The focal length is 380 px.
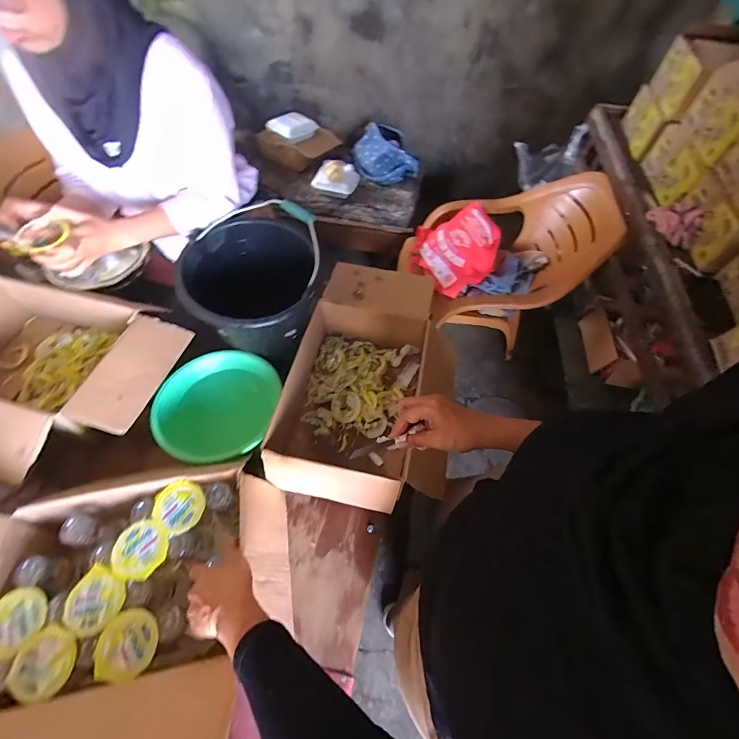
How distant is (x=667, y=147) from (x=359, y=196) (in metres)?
1.106

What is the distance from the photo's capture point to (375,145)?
1671 millimetres

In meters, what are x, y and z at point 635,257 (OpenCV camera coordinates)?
(0.987, -0.417, 1.367)

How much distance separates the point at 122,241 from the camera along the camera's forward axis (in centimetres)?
66.0

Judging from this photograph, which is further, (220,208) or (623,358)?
(623,358)

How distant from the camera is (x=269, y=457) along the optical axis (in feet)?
2.043

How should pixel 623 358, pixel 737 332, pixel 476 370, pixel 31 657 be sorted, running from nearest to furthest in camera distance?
pixel 31 657
pixel 737 332
pixel 623 358
pixel 476 370

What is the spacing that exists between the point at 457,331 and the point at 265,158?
1286 millimetres

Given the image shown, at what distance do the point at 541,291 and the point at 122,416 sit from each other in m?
1.252

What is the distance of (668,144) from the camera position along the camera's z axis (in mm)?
1133

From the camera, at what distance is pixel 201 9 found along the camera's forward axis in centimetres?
146.2

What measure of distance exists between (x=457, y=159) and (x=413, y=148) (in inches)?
9.66

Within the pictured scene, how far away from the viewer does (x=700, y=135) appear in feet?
3.214

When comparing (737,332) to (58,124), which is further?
(737,332)

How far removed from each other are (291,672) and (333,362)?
546mm

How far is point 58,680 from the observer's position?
19.38 inches

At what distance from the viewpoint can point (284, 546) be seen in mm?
663

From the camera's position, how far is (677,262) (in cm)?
99.4

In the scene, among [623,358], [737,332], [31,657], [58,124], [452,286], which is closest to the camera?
[31,657]

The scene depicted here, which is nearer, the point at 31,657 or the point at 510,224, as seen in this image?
the point at 31,657

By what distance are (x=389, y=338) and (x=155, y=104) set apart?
0.602 m

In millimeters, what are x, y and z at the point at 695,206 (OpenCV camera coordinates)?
(891, -448, 998)

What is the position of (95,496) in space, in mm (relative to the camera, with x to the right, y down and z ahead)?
(-422, 194, 600)
